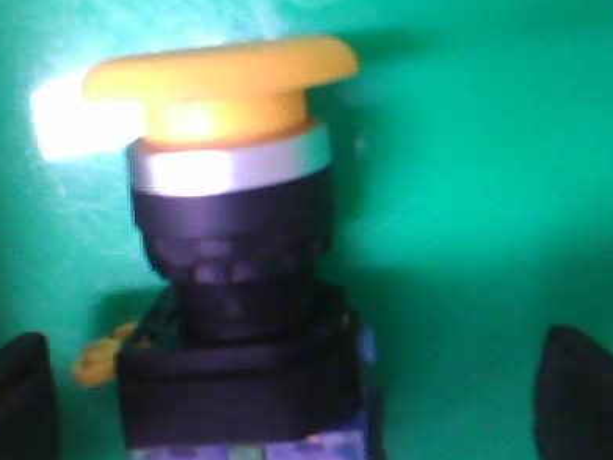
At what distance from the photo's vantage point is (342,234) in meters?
0.134

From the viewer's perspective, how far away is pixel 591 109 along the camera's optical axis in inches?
5.03

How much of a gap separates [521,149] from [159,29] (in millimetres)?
64

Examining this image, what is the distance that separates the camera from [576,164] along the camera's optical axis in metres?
0.130

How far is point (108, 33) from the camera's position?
0.419 ft

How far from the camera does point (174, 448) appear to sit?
11.1cm

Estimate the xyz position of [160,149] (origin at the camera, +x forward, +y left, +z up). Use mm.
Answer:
(102, 19, 11)

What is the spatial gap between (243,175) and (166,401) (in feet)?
0.110

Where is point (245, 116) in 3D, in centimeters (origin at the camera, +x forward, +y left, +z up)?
(10.0, 0.8, 1.5)

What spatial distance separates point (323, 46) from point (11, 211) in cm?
6.7

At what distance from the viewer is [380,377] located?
0.139 metres

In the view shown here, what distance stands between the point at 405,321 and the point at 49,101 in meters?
0.072

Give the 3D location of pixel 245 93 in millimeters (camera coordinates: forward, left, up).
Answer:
(96, 8, 17)

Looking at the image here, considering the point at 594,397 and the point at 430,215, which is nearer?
the point at 594,397

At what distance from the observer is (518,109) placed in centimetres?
12.8

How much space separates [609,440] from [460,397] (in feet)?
0.144

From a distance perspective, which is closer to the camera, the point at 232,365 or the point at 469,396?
the point at 232,365

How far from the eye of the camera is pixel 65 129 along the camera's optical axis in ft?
0.431

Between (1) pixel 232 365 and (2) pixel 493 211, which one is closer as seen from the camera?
(1) pixel 232 365

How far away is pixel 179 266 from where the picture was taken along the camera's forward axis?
105mm

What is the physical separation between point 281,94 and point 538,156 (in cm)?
5.1
